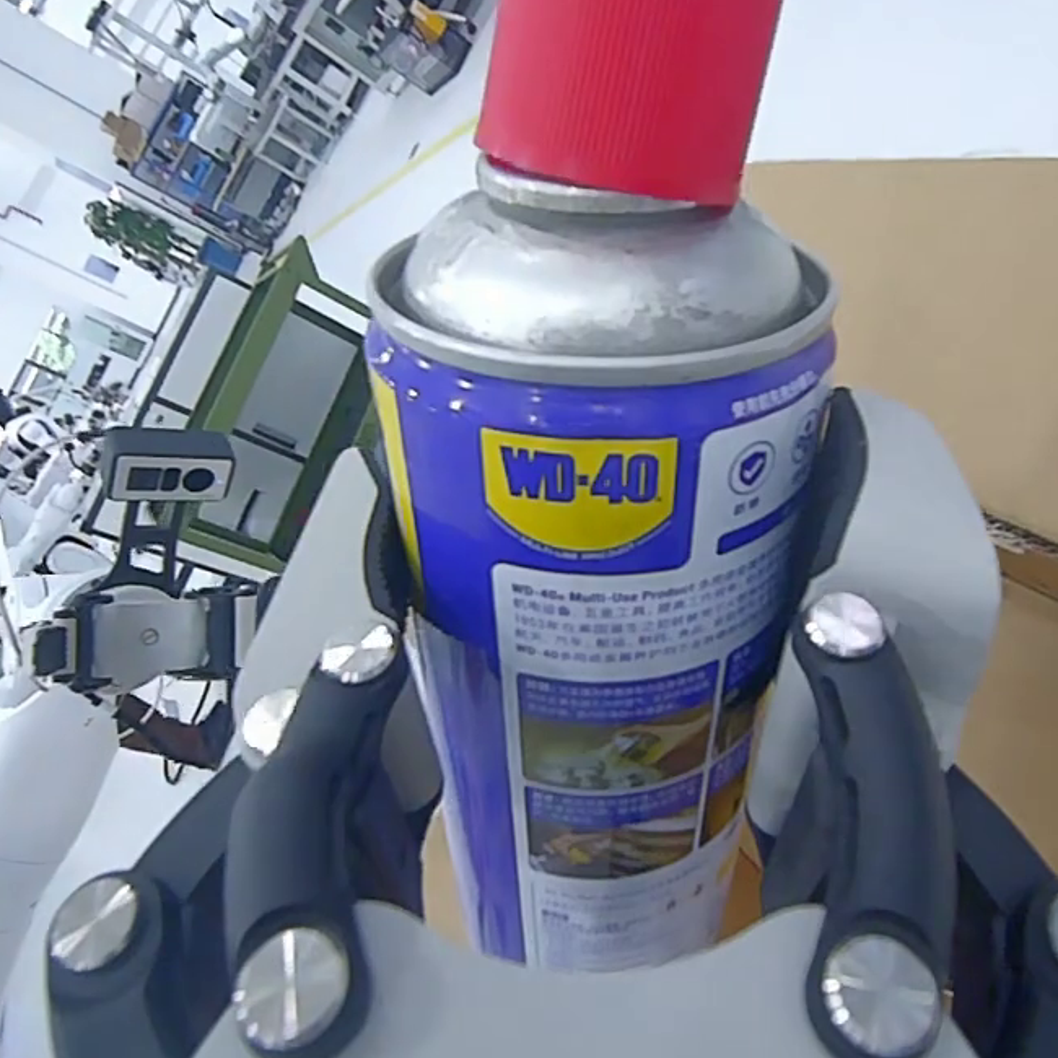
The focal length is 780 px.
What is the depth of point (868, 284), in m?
0.311
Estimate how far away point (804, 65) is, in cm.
196.8
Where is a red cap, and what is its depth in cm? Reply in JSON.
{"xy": [637, 23], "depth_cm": 7.9}
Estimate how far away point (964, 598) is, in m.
0.087
